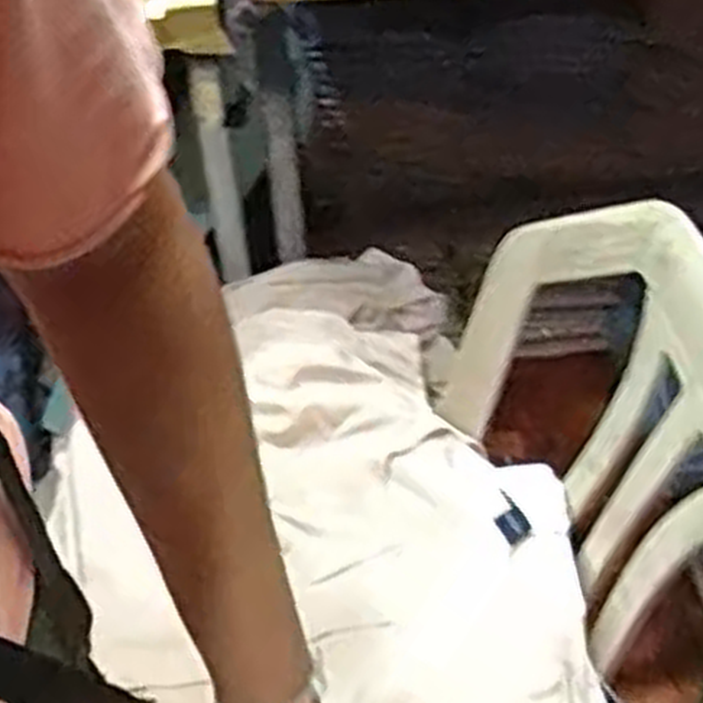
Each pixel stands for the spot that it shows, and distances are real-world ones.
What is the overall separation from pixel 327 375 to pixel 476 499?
162 mm

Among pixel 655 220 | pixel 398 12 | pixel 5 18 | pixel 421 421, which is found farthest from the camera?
pixel 398 12

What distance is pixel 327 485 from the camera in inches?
34.46

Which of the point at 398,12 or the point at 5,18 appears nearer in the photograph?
the point at 5,18

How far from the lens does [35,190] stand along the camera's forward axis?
0.970 feet

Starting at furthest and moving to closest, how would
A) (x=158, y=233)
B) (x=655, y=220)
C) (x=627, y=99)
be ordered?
(x=627, y=99) → (x=655, y=220) → (x=158, y=233)

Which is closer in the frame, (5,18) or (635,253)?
(5,18)

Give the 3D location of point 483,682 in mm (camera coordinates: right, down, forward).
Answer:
(88, 220, 743)

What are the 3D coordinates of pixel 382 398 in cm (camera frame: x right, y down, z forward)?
(2.6, 3.9, 92.1)

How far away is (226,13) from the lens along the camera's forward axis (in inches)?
29.58

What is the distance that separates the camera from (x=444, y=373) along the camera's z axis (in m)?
1.00

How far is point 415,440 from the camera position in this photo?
903 mm

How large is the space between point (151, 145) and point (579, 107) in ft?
3.72

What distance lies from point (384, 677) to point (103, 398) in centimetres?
42.1

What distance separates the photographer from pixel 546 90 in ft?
4.30

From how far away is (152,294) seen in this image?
0.39 meters

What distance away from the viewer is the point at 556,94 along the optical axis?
132.8cm

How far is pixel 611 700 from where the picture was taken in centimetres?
78.5

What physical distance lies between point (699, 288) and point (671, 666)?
842 mm

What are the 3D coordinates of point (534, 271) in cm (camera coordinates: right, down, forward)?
(14.6, -6.5, 85.7)

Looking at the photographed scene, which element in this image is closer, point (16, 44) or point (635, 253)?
point (16, 44)

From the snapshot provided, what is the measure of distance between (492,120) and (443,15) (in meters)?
0.15

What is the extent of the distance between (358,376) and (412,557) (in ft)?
0.55
